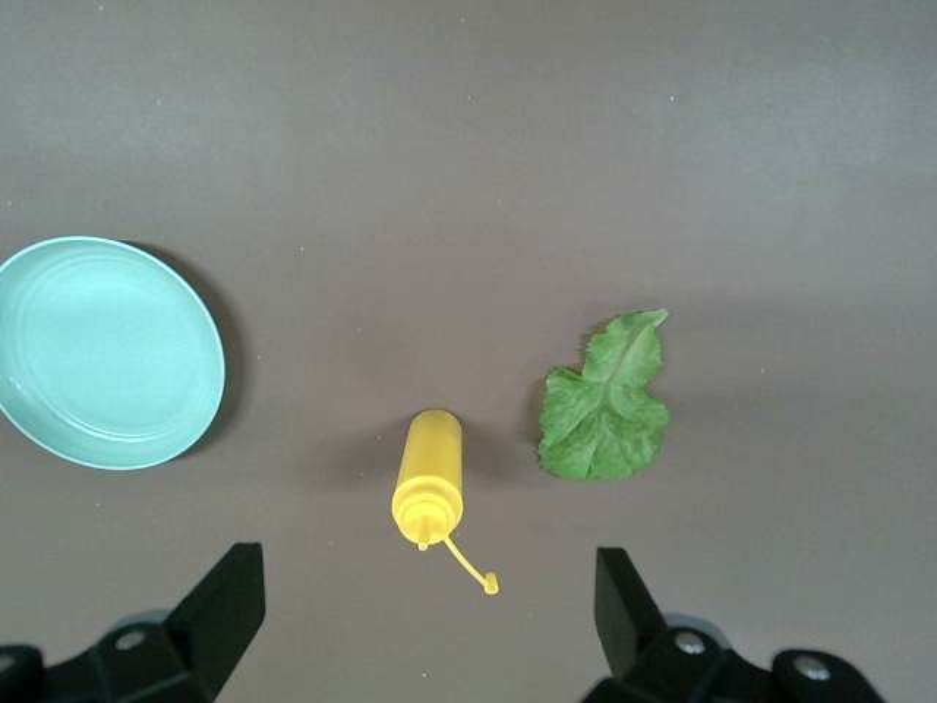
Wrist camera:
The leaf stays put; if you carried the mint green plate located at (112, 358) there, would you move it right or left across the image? right
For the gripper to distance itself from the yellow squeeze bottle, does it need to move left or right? right
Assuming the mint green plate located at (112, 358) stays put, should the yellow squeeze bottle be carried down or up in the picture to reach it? up
